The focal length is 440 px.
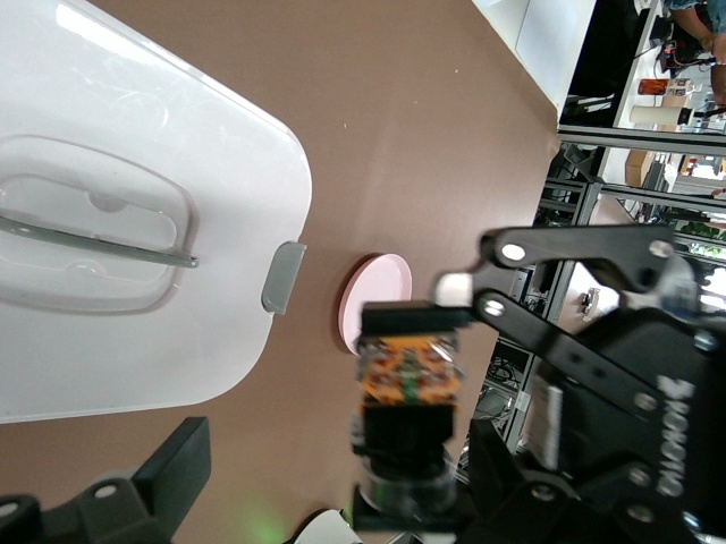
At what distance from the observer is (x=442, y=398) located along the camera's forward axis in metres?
0.155

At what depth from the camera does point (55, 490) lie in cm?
43.5

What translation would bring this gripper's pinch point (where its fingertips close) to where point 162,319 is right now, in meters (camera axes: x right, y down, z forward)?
(-0.133, -0.033, 0.143)

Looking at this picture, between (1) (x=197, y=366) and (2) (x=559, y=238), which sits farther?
(1) (x=197, y=366)

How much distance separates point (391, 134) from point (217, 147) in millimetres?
421

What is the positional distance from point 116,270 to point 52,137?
8.2 centimetres

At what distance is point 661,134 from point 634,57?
94.2 centimetres

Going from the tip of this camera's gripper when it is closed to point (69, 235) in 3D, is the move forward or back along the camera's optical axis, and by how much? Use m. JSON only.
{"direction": "forward", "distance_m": 0.083}

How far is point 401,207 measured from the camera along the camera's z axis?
74.9cm

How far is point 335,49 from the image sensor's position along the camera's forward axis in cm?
54.7

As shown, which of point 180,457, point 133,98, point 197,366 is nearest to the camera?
point 180,457

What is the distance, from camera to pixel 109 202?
0.260 metres

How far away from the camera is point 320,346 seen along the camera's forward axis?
690mm

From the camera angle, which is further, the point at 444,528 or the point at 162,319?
the point at 162,319

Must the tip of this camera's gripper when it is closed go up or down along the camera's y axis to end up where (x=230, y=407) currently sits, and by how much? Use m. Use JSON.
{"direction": "down", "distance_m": 0.112}

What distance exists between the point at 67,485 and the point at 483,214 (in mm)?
870

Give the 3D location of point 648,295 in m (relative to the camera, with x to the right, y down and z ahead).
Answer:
(0.102, 0.007, 0.158)

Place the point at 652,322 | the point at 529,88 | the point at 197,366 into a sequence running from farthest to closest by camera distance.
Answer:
the point at 529,88, the point at 197,366, the point at 652,322

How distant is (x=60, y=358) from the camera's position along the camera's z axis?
264 millimetres

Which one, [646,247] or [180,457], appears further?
[646,247]

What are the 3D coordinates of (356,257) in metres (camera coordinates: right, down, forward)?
(-0.016, -0.030, 0.695)

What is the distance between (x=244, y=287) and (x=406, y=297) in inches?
20.04

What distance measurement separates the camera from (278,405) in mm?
655

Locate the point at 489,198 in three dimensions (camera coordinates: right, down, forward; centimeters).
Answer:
(27.9, -17.8, 99.9)

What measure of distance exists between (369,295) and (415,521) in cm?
57.8

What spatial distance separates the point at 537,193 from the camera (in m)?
1.212

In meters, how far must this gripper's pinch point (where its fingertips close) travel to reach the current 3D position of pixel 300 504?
0.703
